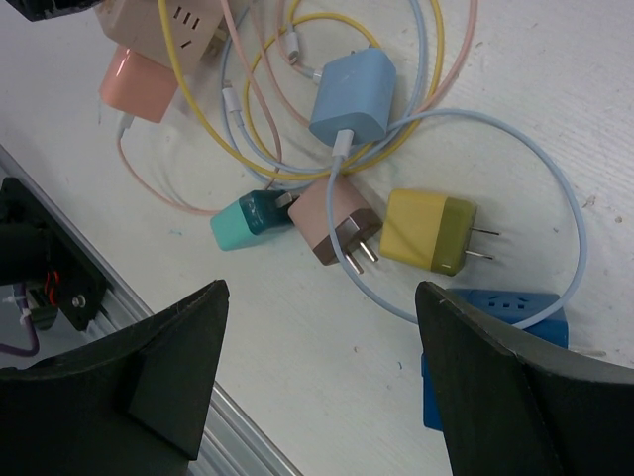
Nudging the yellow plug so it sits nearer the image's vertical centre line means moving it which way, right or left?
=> Left
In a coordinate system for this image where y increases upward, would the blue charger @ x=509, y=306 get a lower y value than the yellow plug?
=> Yes
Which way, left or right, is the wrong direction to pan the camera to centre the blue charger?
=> Left
